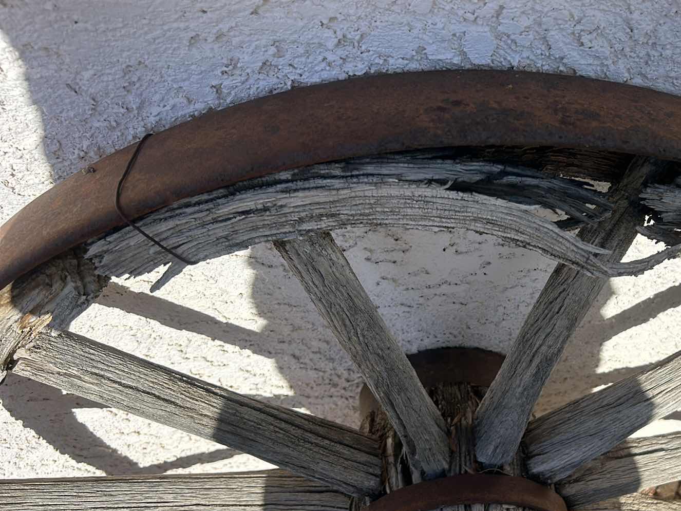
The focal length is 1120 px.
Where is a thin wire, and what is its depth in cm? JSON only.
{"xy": [128, 219], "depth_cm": 93.0}
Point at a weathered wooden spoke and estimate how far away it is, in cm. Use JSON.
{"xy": [202, 411], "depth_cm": 115.2}
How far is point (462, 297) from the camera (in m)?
1.441
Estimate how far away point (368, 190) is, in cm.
96.5
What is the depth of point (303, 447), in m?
1.193
